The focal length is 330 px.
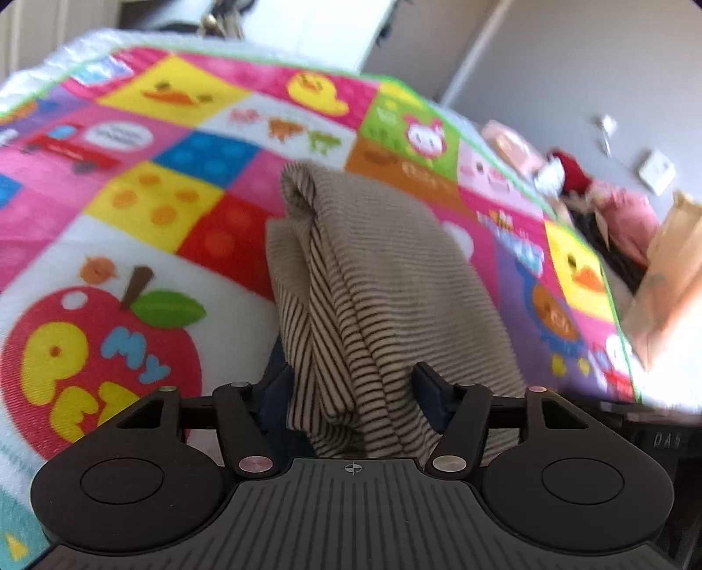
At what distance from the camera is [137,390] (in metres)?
0.152

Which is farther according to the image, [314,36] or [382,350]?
[314,36]

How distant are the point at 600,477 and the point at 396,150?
56.0 centimetres

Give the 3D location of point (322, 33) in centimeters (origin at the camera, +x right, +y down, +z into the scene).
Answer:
(-16.0, -144.9, 143.1)

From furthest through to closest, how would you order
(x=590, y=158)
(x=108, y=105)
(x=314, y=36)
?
(x=314, y=36) > (x=590, y=158) > (x=108, y=105)

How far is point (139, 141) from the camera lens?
280 millimetres

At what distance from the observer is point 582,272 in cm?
49.2

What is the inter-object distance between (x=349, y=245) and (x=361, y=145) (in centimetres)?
32.8

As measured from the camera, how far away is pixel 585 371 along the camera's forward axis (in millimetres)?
294

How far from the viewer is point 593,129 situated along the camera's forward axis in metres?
1.163

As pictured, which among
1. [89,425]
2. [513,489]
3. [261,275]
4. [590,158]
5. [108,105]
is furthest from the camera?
[590,158]

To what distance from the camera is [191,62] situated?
433 millimetres

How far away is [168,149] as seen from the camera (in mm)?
291

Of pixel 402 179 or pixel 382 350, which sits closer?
pixel 382 350

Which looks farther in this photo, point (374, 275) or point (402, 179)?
point (402, 179)

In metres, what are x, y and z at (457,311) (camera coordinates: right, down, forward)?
(0.061, 0.012, 0.182)

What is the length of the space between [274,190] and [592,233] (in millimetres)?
875

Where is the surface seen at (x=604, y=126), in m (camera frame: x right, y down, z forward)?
(1.237, -0.799, 1.094)

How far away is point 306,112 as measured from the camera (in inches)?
18.98

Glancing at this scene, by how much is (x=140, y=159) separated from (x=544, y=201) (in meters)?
0.899

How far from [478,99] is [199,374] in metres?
2.550

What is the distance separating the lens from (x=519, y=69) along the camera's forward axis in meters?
1.600

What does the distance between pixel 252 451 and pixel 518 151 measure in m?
1.088
